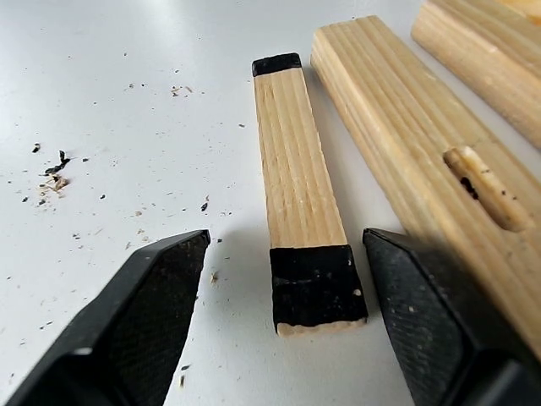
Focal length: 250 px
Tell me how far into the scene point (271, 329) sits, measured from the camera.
8.0 centimeters
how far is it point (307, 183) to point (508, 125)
9.5 centimeters
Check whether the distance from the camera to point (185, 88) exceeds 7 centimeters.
Yes
